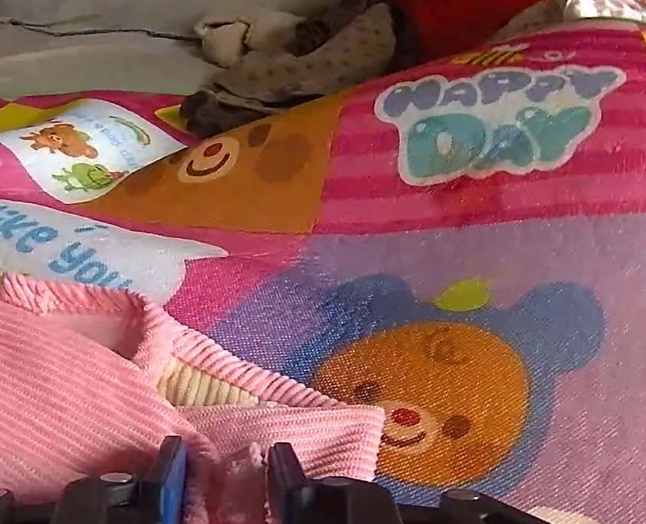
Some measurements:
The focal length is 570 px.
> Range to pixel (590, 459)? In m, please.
About 0.163 m.
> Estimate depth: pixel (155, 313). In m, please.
0.177 m from the camera.
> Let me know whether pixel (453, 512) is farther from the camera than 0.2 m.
nope
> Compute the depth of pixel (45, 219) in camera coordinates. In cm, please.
27.1 cm or so.
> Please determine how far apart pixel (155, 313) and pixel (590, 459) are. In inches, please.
It comes to 5.9 in.
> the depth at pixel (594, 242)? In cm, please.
Close to 22.0 cm.
